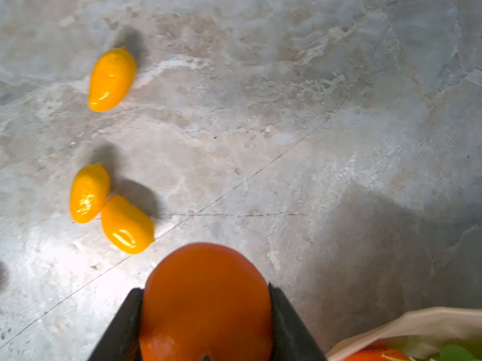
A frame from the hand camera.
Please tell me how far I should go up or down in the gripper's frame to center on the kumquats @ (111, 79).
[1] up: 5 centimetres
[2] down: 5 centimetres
[1]
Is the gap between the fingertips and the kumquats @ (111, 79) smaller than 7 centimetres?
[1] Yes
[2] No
[2]
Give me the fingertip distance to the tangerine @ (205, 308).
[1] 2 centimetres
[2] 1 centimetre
[1]
